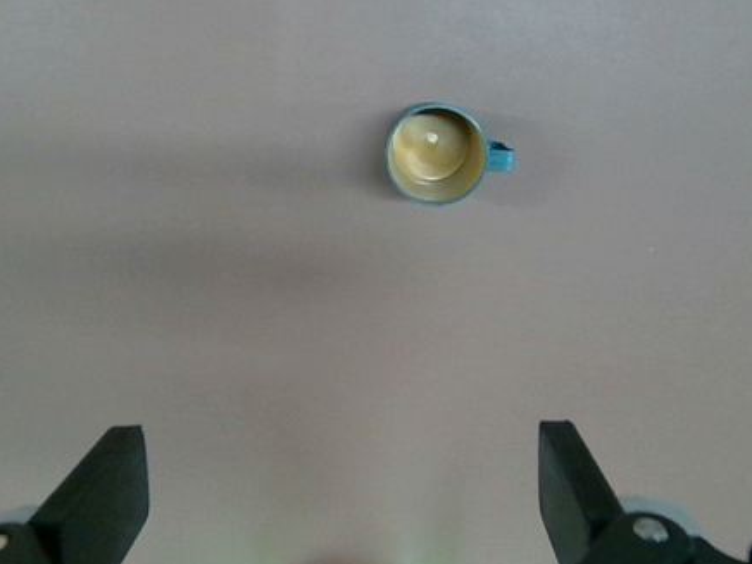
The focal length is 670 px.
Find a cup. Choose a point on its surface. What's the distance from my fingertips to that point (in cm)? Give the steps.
Where the fingertips would meet: at (343, 435), depth ≈ 16.4 cm
Cup: at (442, 154), depth ≈ 63.3 cm
Ahead = object depth - fingertip depth = 63.3 - 16.4 = 46.9 cm
Right of the fingertips ≈ 6.3 cm
Down from the fingertips ≈ -9.6 cm
Distance = √(ahead² + right² + down²) = √(46.9² + 6.3² + (-9.6)²) = 48.3 cm
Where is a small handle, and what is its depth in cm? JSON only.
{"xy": [499, 156], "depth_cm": 60.9}
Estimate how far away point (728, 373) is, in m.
0.665
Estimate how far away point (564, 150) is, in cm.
63.2
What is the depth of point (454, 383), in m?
0.678
